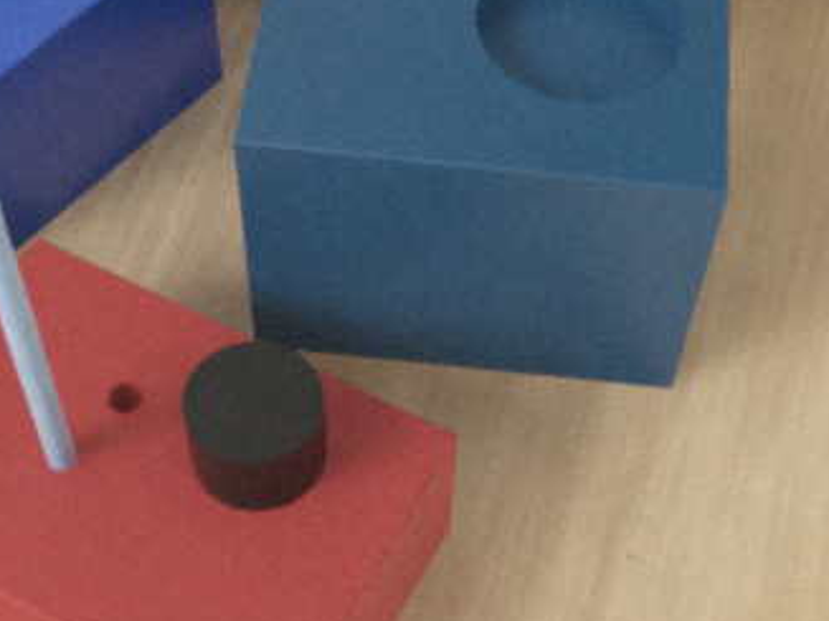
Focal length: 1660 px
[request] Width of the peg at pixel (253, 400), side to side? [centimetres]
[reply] 2.3
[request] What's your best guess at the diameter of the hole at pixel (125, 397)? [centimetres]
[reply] 0.6
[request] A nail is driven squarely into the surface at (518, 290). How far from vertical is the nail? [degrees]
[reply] 90
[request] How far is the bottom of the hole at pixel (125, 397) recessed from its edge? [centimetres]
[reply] 0.8
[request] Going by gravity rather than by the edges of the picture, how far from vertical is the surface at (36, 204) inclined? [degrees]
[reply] 0
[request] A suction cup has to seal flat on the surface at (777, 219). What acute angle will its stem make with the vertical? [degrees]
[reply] 0
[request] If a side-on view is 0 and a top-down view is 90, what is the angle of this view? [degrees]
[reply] 56
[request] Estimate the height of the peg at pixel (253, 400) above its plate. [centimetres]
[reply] 1.6
